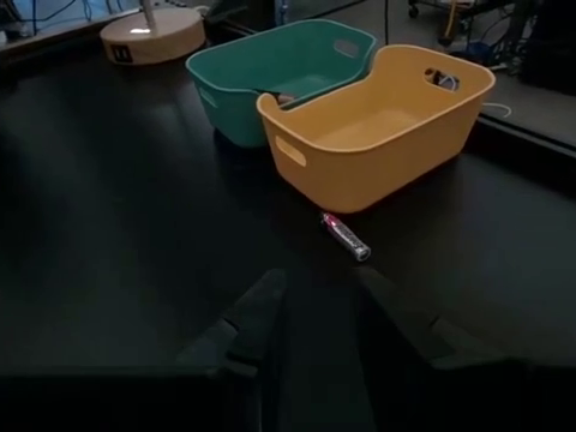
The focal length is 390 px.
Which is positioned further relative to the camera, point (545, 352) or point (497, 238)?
point (497, 238)

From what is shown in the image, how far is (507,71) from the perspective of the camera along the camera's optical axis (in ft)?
7.20

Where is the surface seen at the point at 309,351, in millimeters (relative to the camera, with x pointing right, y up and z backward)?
(10, -69, -198)

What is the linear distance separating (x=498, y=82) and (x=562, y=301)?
2.30 m

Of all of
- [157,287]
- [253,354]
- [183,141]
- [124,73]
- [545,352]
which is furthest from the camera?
[124,73]

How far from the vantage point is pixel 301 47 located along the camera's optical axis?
40.6 centimetres

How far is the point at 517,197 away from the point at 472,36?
103.49 inches

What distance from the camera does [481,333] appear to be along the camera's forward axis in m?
0.20

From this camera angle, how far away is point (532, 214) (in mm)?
259

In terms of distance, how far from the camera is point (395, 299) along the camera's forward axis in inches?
3.26

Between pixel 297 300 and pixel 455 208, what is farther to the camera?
pixel 455 208

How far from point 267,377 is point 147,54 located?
0.52m

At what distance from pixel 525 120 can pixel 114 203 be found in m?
2.02

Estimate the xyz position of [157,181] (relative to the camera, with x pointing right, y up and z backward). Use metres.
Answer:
(-0.106, 0.028, -0.314)

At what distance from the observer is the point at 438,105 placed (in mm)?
318

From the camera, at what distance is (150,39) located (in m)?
0.48

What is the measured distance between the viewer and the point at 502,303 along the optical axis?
21.1cm

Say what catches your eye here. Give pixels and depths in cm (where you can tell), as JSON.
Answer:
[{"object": "yellow bin", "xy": [369, 138]}, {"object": "small battery", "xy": [346, 238], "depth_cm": 24.2}]
